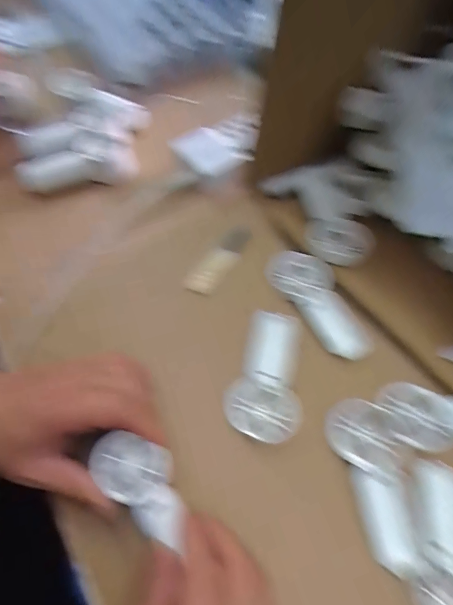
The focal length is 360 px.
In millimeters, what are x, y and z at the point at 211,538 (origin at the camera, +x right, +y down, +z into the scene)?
(-10, 151, 229)

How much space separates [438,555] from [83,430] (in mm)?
268

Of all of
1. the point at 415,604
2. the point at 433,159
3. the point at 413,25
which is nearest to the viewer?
the point at 415,604

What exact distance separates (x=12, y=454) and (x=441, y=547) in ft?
1.017

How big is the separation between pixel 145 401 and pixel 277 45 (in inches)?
11.16

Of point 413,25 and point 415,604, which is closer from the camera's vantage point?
point 415,604

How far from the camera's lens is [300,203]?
1.277ft

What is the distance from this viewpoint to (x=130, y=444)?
0.260 meters

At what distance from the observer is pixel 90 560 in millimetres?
256

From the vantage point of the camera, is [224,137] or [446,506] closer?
[446,506]

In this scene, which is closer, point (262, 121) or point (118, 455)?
point (118, 455)

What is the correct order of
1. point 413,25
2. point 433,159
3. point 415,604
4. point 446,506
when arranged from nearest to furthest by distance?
point 415,604
point 446,506
point 433,159
point 413,25

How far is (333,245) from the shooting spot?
0.359 metres

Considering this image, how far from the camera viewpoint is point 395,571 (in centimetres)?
24.9

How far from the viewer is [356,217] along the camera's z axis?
36.6 centimetres

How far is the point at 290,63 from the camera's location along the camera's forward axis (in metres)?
0.299

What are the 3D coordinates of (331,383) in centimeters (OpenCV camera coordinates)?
(9.1, 7.0, 31.0)

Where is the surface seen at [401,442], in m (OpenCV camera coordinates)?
(0.137, 0.110, 0.279)

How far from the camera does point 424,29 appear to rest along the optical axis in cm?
36.7

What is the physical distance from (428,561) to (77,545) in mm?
254

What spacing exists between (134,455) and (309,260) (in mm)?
235

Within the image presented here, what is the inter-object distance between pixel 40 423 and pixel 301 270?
0.262 meters

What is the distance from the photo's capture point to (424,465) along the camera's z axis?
0.905ft
